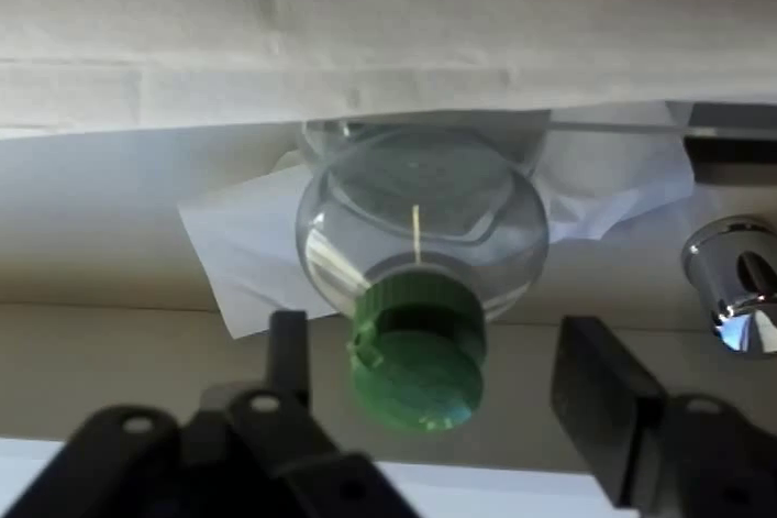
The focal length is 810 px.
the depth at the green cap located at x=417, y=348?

6.7in.

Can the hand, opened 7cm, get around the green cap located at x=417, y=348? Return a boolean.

True

